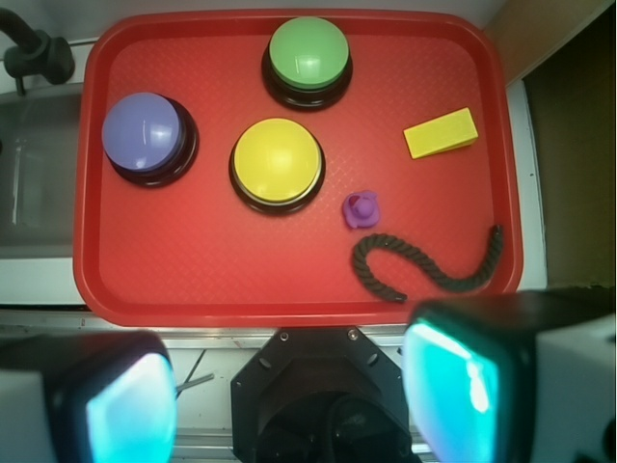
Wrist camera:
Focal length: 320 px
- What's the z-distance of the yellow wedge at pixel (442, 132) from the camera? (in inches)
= 11.6
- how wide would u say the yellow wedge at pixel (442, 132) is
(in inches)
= 1.3
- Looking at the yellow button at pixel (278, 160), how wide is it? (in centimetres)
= 7.9
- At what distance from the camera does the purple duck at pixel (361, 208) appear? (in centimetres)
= 27.6
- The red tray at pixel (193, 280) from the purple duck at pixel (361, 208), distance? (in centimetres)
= 16.4
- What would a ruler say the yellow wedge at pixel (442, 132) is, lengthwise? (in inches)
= 2.5
